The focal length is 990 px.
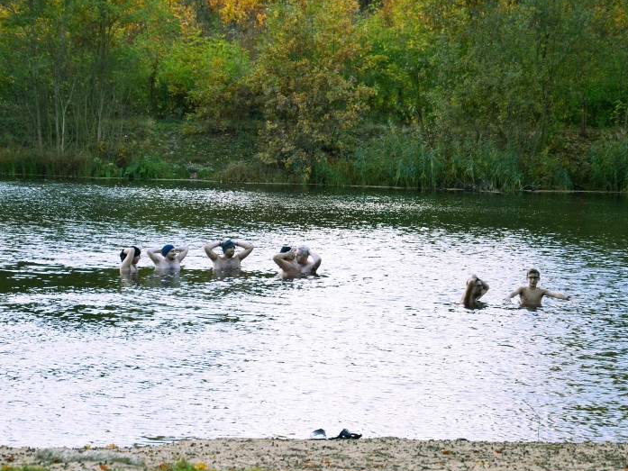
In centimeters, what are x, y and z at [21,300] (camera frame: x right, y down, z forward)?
(-534, 118, 1796)

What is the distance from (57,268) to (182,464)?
46.7ft

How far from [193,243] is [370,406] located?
14.6 m

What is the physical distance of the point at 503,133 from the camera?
167 feet

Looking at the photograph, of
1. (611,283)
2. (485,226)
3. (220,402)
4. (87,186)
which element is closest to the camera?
(220,402)

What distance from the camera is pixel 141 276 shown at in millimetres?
21522

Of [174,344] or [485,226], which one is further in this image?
[485,226]

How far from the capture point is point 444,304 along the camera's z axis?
62.5 feet

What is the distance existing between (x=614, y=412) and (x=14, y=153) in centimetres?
4357

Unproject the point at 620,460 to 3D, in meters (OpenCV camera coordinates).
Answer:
(2.84, 2.09, 9.24)

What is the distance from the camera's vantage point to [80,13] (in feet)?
171

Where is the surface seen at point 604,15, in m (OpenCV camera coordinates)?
(15.38, -11.66, 52.69)

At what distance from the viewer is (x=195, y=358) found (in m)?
14.2

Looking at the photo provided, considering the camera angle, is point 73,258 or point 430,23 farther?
point 430,23

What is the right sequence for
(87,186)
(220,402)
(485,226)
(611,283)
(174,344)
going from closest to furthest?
(220,402), (174,344), (611,283), (485,226), (87,186)

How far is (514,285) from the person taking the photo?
21362 mm

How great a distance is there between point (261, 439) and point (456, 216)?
25.8 meters

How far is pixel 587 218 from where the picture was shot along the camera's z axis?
117 ft

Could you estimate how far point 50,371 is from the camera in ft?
43.2

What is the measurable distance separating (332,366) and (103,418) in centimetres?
393

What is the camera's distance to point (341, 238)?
93.8 ft

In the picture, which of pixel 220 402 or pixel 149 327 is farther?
pixel 149 327

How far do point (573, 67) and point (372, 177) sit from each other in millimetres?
11861
